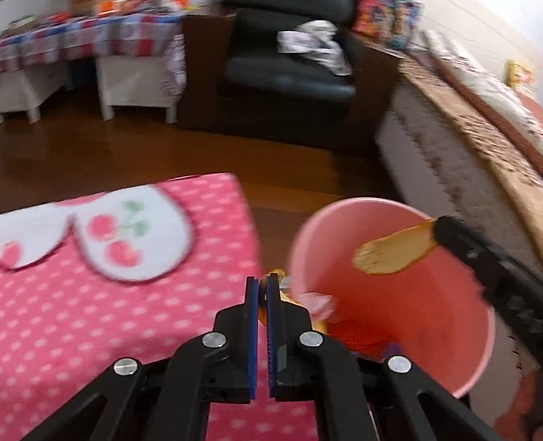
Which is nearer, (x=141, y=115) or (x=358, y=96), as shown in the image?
(x=358, y=96)

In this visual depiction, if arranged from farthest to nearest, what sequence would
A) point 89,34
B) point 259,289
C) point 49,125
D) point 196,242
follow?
point 49,125
point 89,34
point 196,242
point 259,289

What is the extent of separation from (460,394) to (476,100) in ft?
3.709

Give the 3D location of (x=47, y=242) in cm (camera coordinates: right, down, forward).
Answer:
(-21.9, 2.4, 21.7)

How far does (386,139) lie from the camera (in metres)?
1.163

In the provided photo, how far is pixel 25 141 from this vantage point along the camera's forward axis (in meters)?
1.016

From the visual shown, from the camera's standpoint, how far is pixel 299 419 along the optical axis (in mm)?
166

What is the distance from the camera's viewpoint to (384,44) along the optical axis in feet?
4.039

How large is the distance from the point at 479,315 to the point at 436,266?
8.7cm

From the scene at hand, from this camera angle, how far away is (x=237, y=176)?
1.079 meters

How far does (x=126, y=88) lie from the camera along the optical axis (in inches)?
43.42

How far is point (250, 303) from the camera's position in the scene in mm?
100

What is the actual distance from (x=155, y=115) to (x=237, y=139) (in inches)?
18.07

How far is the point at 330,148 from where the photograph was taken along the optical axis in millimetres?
1277

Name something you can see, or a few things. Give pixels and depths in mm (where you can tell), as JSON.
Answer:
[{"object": "tan peel", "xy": [394, 251], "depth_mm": 191}, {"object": "yellow peel", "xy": [286, 299]}]

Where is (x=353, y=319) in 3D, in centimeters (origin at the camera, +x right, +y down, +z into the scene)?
(12.7, 15.3, 41.0)

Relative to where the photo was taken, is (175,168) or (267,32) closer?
(175,168)

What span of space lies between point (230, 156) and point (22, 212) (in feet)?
3.183
